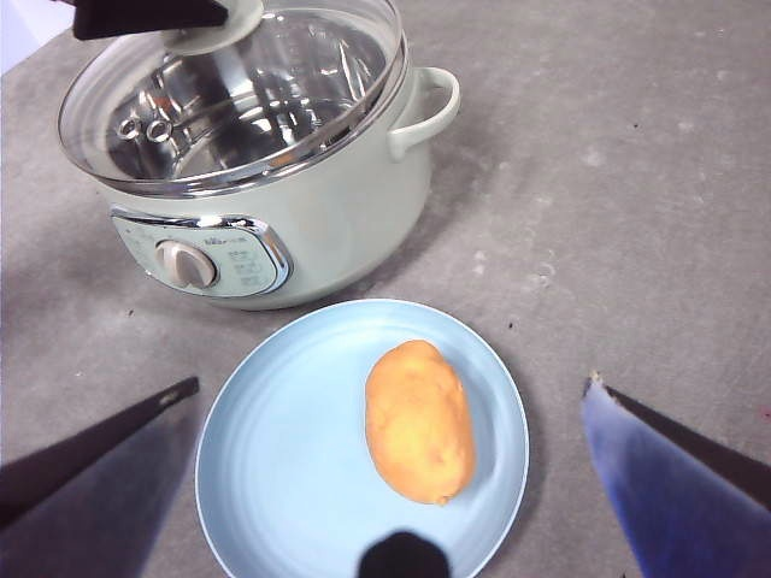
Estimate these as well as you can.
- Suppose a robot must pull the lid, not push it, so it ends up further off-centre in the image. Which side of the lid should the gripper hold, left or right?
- left
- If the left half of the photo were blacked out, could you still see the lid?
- no
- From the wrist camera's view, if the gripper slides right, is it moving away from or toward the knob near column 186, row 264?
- away from
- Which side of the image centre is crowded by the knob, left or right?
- left
